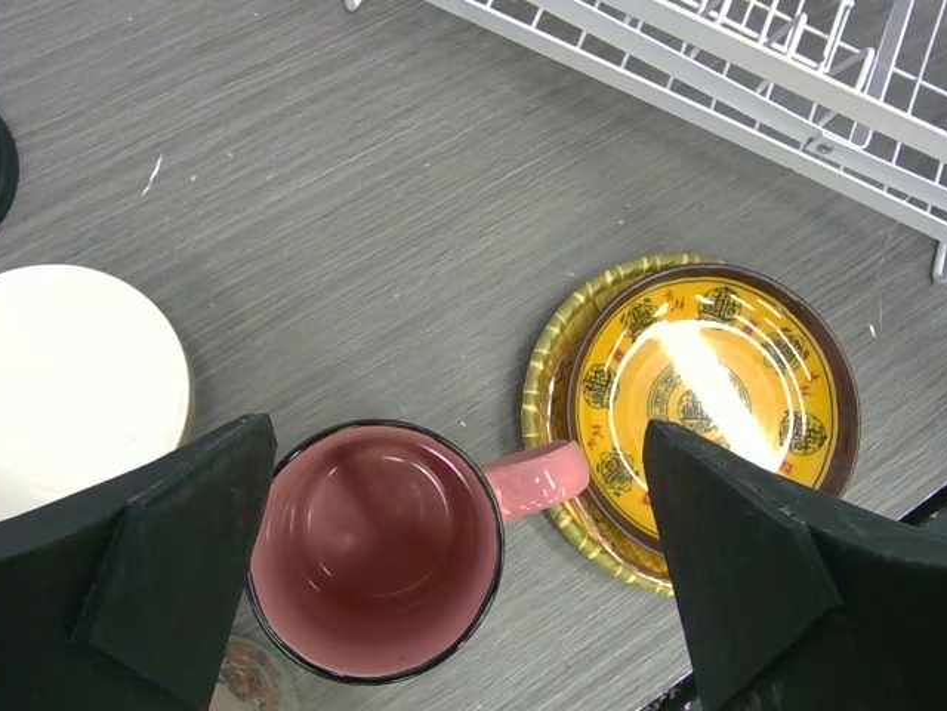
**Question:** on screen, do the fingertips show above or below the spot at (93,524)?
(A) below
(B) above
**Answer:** (B)

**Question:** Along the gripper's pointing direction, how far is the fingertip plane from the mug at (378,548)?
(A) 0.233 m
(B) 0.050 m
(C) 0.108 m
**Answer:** (B)

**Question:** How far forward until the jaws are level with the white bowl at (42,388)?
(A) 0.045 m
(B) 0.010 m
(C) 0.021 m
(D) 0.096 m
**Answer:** (D)

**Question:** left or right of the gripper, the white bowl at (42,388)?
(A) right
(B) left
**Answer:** (B)

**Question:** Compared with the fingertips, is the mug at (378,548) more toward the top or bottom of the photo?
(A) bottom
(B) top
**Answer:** (A)

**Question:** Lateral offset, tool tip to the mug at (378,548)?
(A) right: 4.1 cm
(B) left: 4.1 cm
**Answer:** (B)

